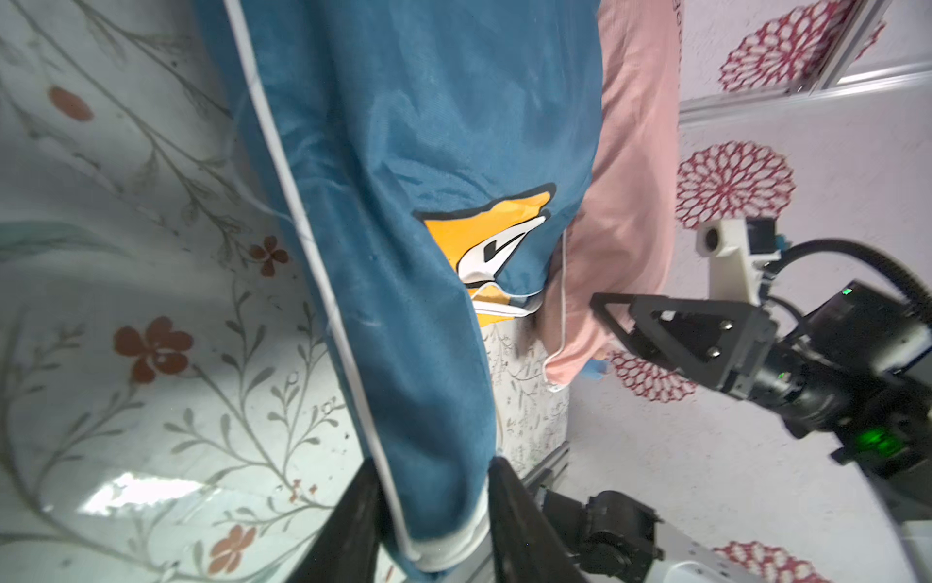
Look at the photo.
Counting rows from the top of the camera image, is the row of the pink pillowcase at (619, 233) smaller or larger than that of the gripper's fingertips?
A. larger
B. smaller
B
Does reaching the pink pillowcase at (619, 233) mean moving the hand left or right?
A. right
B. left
A
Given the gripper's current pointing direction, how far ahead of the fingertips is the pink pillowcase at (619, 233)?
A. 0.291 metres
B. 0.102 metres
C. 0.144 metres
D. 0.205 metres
A
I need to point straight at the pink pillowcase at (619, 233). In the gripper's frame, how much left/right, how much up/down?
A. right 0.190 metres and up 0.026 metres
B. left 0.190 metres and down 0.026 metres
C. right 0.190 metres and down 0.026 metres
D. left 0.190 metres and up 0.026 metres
C
